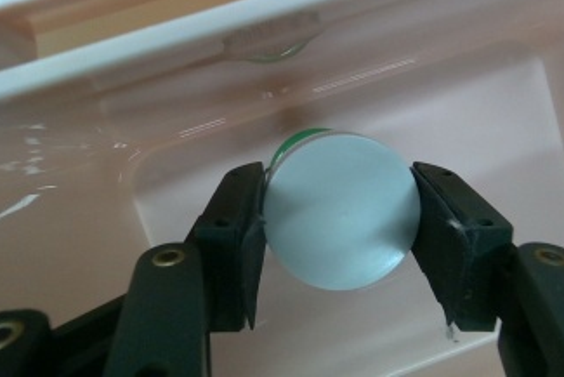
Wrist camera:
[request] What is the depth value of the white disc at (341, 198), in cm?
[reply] 8.9
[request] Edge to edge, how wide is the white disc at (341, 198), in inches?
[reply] 1.5
